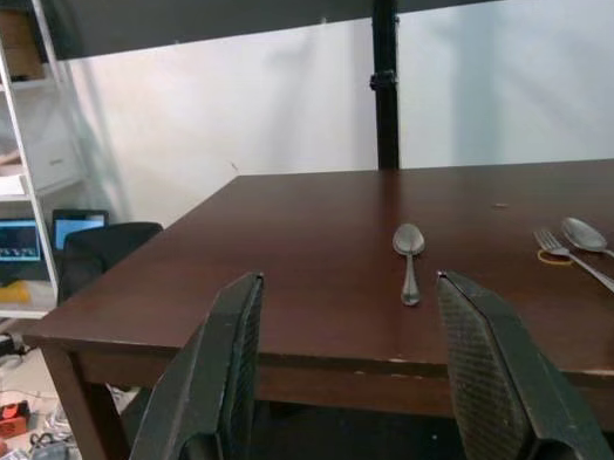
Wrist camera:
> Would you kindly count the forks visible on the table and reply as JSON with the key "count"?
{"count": 1}
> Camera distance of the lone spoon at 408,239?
approximately 58.3 cm
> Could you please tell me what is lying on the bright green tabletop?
The tabletop is dark brown, not green; cutlery lies on it.
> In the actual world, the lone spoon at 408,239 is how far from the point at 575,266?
approximately 18.0 cm
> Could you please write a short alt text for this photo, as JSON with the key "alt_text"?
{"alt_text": "View between two dark gripper fingers of a brown table with metal cutlery on it, in front of a white wall."}
